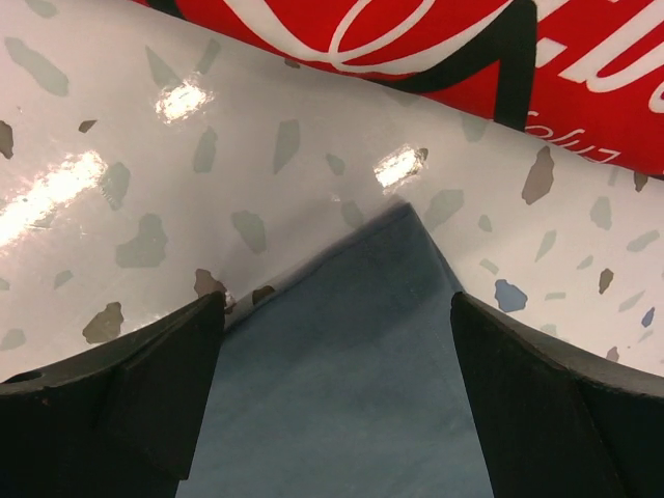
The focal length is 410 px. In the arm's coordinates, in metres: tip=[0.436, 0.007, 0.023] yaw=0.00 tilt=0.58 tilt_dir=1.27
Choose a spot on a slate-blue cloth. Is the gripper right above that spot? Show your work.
Slate-blue cloth: at (337, 402)
Going straight down, the gripper lands at: (331, 292)
Offset right in the picture ≈ 0.003 m
Offset up in the picture ≈ -0.056 m
Picture right, in the arm's axes = (cos(yaw), sin(yaw)) = (cos(0.00), sin(0.00)) = (1.000, 0.000)
Picture up, in the arm's axes = (-sin(yaw), cos(yaw)) = (0.000, 1.000)
Move = offset right × picture right + offset up × picture up = 0.003 × (1.000, 0.000) + (-0.056) × (0.000, 1.000) = (0.003, -0.056) m
New position = tip + move = (0.436, 0.007) + (0.003, -0.056) = (0.439, -0.049) m
Length of the move = √(0.003² + (-0.056)²) = 0.056 m
Lined up (within 0.02 m)? 0.056 ≥ 0.02, so no
